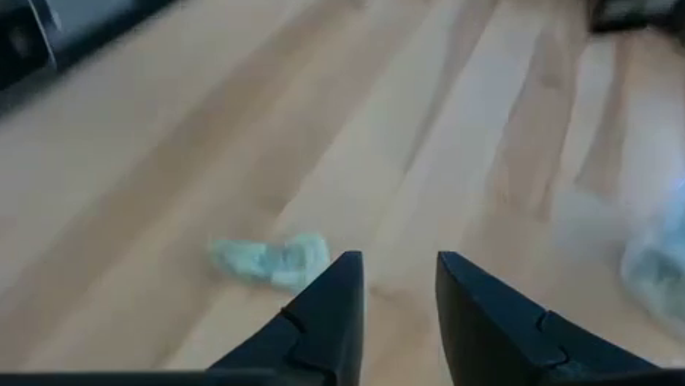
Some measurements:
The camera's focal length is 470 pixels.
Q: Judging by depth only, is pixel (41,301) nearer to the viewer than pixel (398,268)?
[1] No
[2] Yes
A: [2] Yes
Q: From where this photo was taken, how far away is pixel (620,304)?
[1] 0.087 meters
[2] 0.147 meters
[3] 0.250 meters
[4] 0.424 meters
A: [3] 0.250 meters
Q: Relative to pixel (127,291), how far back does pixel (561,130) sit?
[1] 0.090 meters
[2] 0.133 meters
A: [2] 0.133 meters
